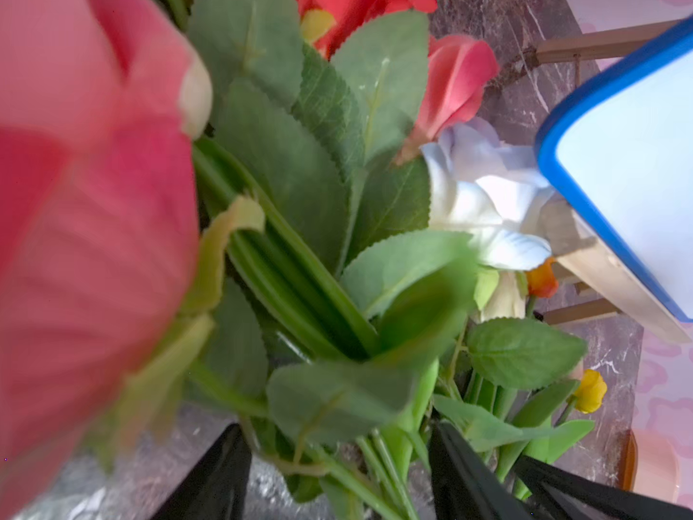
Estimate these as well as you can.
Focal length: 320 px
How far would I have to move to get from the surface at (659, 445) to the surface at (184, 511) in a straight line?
0.718 m
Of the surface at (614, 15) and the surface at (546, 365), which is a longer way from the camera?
the surface at (614, 15)
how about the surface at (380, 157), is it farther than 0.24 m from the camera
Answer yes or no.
no
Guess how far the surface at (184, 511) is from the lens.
0.062 m
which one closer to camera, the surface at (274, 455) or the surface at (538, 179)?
the surface at (274, 455)
